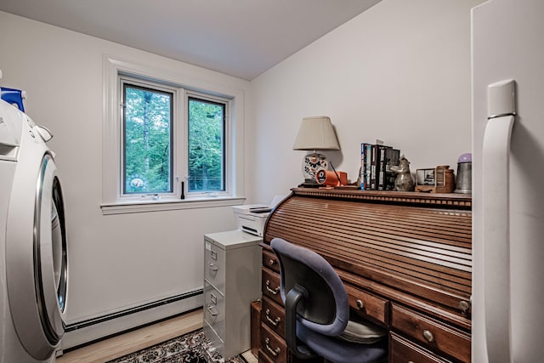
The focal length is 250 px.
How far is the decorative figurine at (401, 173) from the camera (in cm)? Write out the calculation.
Endpoints: (401, 156), (409, 191)
Physical size ≈ 19.3 cm
Size in the image = √((409 − 401)² + (191 − 156)²) = 36 px
Distance = focal length × physical size ÷ size in the image = 250 × 19.3 ÷ 36 = 134.0 cm
